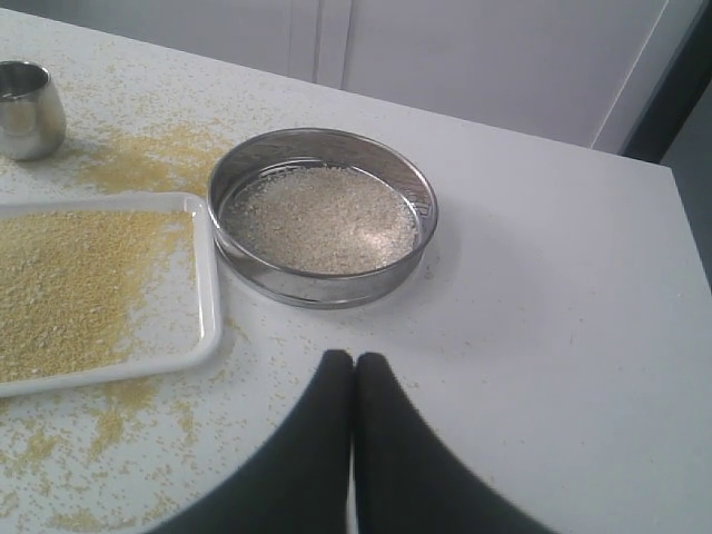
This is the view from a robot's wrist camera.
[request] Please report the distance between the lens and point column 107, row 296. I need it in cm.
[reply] Roughly 43.8 centimeters.
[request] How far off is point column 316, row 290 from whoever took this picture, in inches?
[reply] 17.2 inches.
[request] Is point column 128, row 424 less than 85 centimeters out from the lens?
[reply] yes
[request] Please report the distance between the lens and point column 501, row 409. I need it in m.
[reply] I'd say 0.417 meters.
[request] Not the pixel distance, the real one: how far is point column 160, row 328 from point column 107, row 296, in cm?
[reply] ~5.3 centimeters
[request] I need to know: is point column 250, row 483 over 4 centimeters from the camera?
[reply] yes
